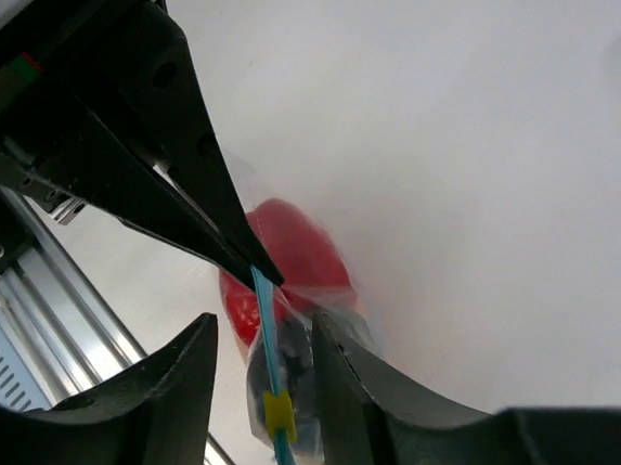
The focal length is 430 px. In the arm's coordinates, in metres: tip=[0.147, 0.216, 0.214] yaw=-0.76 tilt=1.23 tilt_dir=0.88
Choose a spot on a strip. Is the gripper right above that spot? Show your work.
Strip: at (267, 325)
Spot straight below the gripper: (274, 332)
Error right in the picture ≈ -0.003 m
Error up in the picture ≈ 0.002 m
Picture right, in the arm's axes = (cos(yaw), sin(yaw)) = (cos(-0.76), sin(-0.76)) = (0.725, -0.689)
Picture up, in the arm's axes = (-sin(yaw), cos(yaw)) = (0.689, 0.725)
Move = error right · picture right + error up · picture up = -0.003 · (0.725, -0.689) + 0.002 · (0.689, 0.725) = (-0.001, 0.004) m
Goal = tip + move = (0.147, 0.216) + (-0.001, 0.004) = (0.146, 0.220) m
Length of the move = √((-0.001)² + 0.004²) = 0.004 m
Lined up (within 0.02 m)? 0.004 < 0.02, so yes
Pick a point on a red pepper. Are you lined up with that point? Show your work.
Red pepper: at (296, 256)
Spot straight below the gripper: (274, 332)
Error right in the picture ≈ 0.005 m
Error up in the picture ≈ 0.044 m
Picture right, in the arm's axes = (cos(yaw), sin(yaw)) = (cos(-0.76), sin(-0.76)) = (0.725, -0.689)
Picture up, in the arm's axes = (-sin(yaw), cos(yaw)) = (0.689, 0.725)
Move = error right · picture right + error up · picture up = 0.005 · (0.725, -0.689) + 0.044 · (0.689, 0.725) = (0.034, 0.028) m
Goal = tip + move = (0.147, 0.216) + (0.034, 0.028) = (0.181, 0.244) m
Length of the move = √(0.034² + 0.028²) = 0.044 m
Lined up (within 0.02 m)? 0.044 ≥ 0.02, so no
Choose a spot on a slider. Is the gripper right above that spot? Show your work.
Slider: at (279, 413)
Spot straight below the gripper: (274, 332)
Error right in the picture ≈ 0.003 m
Error up in the picture ≈ -0.030 m
Picture right, in the arm's axes = (cos(yaw), sin(yaw)) = (cos(-0.76), sin(-0.76)) = (0.725, -0.689)
Picture up, in the arm's axes = (-sin(yaw), cos(yaw)) = (0.689, 0.725)
Move = error right · picture right + error up · picture up = 0.003 · (0.725, -0.689) + (-0.030) · (0.689, 0.725) = (-0.018, -0.024) m
Goal = tip + move = (0.147, 0.216) + (-0.018, -0.024) = (0.129, 0.192) m
Length of the move = √((-0.018)² + (-0.024)²) = 0.030 m
Lined up (within 0.02 m)? 0.030 ≥ 0.02, so no
